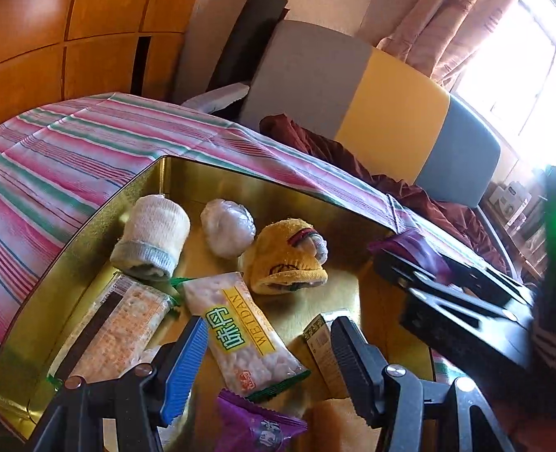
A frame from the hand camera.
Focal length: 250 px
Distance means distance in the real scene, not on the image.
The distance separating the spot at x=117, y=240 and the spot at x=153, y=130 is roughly 264 mm.
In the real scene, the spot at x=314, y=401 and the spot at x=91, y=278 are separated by 198 mm, point to point.
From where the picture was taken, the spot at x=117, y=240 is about 192 mm away.
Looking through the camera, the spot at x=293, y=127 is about 544 mm away.
